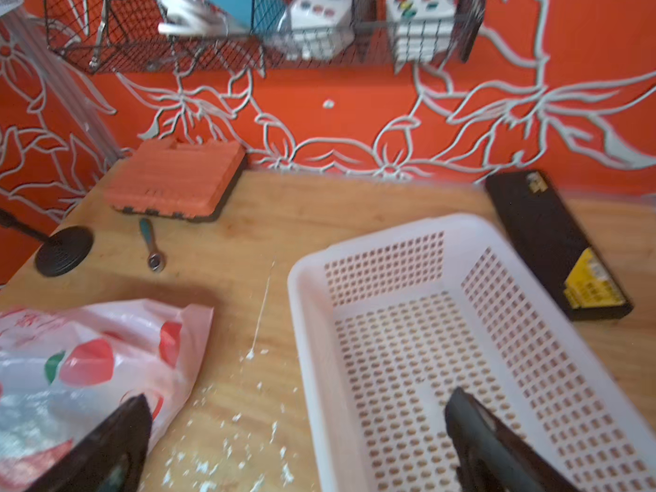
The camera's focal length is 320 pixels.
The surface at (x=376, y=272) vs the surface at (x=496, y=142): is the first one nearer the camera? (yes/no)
Yes

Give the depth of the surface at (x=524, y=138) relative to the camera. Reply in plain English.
That's 535 millimeters.

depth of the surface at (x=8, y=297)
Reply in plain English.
Approximately 563 millimeters.

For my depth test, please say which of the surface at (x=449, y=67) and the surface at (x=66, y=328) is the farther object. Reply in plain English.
It's the surface at (x=449, y=67).

